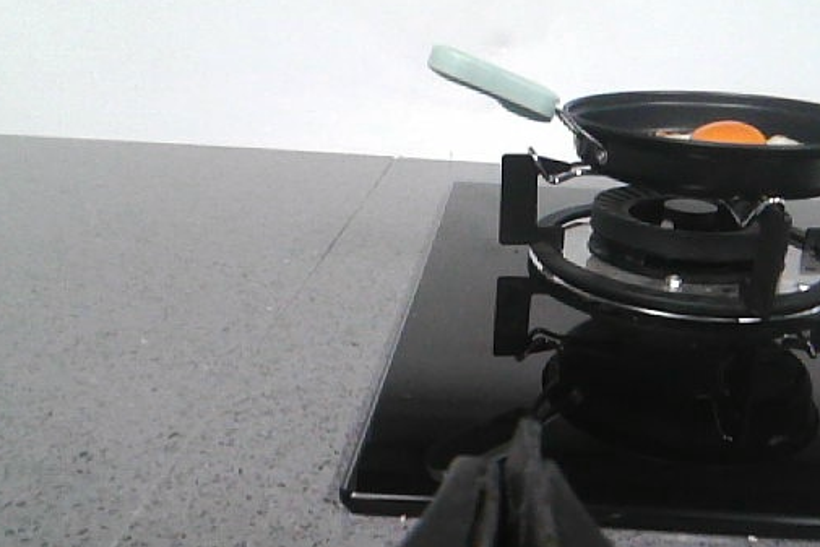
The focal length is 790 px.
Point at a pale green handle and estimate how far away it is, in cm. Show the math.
Location: (491, 77)
Opposite edges: (431, 54), (556, 112)
Size in pixels = sqrt((556 - 431)**2 + (112 - 54)**2) = 138 px
Actual size ~ 6.3 cm
Distance from the camera = focal length * actual size / size in pixels = 790 * 6.3 / 138 = 36.1 cm
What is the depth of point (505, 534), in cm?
10.8
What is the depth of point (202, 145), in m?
0.713
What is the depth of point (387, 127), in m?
0.704
